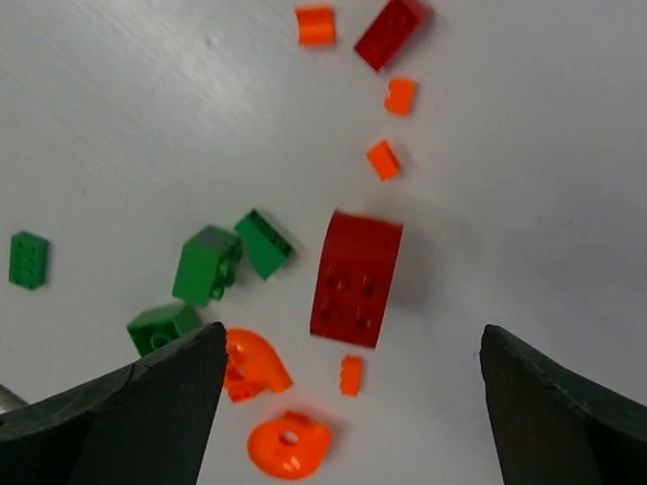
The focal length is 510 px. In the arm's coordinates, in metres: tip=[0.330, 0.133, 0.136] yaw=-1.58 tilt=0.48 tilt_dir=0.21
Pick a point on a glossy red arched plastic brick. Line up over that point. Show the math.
Glossy red arched plastic brick: pixel (361, 249)
Spot straight below the gripper: (378, 245)
Gap right in the picture ≈ -0.008 m
Gap up in the picture ≈ -0.001 m
Picture right, in the arm's axes = (cos(yaw), sin(yaw)) = (cos(-1.58), sin(-1.58)) = (-0.009, -1.000)
Picture up, in the arm's axes = (-sin(yaw), cos(yaw)) = (1.000, -0.009)
Move = gap right × picture right + gap up × picture up = -0.008 × (-0.009, -1.000) + (-0.001) × (1.000, -0.009) = (-0.001, 0.008) m
New position = tip + move = (0.330, 0.133) + (-0.001, 0.008) = (0.329, 0.141) m
Length of the move = √((-0.001)² + 0.008²) = 0.008 m
Lined up already (within 0.02 m)? 0.008 < 0.02, so yes
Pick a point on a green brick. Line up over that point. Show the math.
Green brick: pixel (269, 249)
Spot straight below the gripper: (378, 245)
Gap right in the picture ≈ -0.061 m
Gap up in the picture ≈ -0.018 m
Picture right, in the arm's axes = (cos(yaw), sin(yaw)) = (cos(-1.58), sin(-1.58)) = (-0.009, -1.000)
Picture up, in the arm's axes = (-sin(yaw), cos(yaw)) = (1.000, -0.009)
Move = gap right × picture right + gap up × picture up = -0.061 × (-0.009, -1.000) + (-0.018) × (1.000, -0.009) = (-0.017, 0.061) m
New position = tip + move = (0.330, 0.133) + (-0.017, 0.061) = (0.313, 0.194) m
Length of the move = √((-0.017)² + 0.061²) = 0.063 m
Lined up already (within 0.02 m)? 0.063 ≥ 0.02, so no
